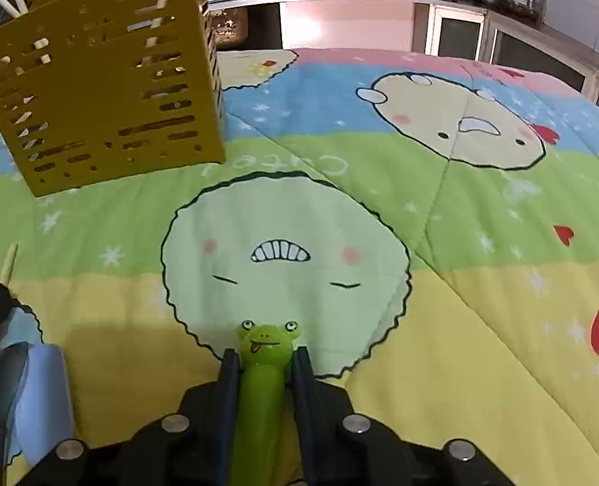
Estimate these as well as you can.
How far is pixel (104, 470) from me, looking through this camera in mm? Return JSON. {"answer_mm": 58}
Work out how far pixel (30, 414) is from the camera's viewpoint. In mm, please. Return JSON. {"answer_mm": 92}
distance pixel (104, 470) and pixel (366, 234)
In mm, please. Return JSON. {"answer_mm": 142}
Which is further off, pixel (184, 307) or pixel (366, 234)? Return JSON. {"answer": "pixel (366, 234)"}
